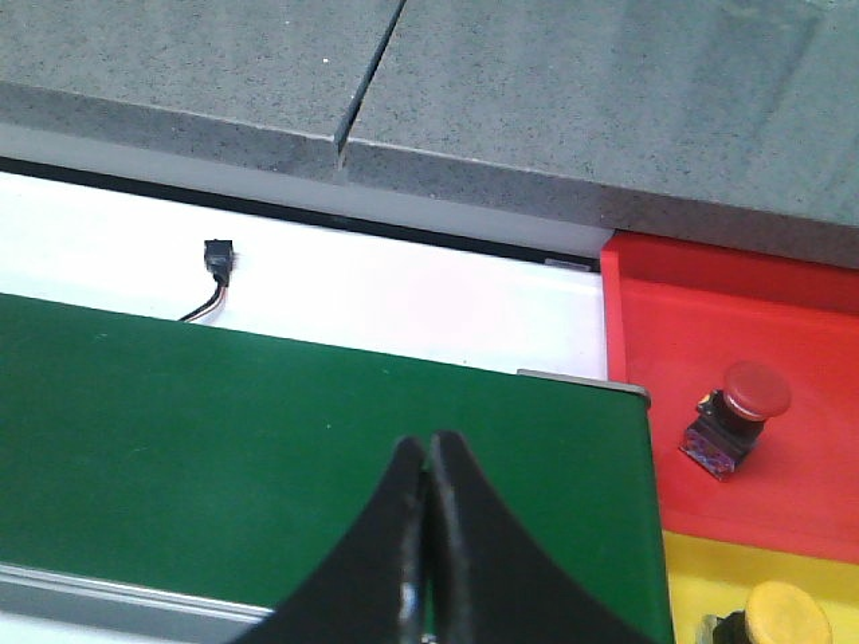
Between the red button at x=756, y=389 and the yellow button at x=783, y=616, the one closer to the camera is the yellow button.
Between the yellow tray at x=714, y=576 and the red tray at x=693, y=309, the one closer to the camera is the yellow tray.
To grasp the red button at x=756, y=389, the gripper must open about 0.037 m.
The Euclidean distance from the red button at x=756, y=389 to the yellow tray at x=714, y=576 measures 0.109 m.
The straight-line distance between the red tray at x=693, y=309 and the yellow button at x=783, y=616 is 0.276 m.
